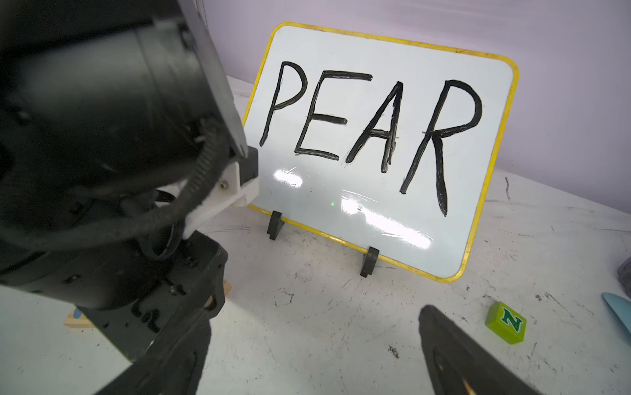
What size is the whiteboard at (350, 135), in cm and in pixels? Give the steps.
Physical size ≈ 34.9 cm
Edges: (248, 107), (491, 174)
Size in pixels = sqrt((491 - 248)^2 + (174 - 107)^2) = 252 px
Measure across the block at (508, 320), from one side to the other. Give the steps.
Physical size ≈ 3.3 cm
Edges: (498, 335), (515, 311)
Size in pixels = sqrt((515 - 498)^2 + (335 - 311)^2) = 29 px
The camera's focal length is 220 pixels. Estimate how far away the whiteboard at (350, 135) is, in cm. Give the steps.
Depth = focal length * physical size / size in pixels = 220 * 34.9 / 252 = 30.5 cm
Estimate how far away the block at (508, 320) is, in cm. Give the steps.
Depth = focal length * physical size / size in pixels = 220 * 3.3 / 29 = 25.0 cm
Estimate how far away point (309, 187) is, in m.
0.318
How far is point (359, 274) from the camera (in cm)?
30.1
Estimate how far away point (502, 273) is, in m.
0.320
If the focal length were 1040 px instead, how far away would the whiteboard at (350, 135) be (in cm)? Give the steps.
Depth = focal length * physical size / size in pixels = 1040 * 34.9 / 252 = 144.0 cm
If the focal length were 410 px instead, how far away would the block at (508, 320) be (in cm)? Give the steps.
Depth = focal length * physical size / size in pixels = 410 * 3.3 / 29 = 46.7 cm
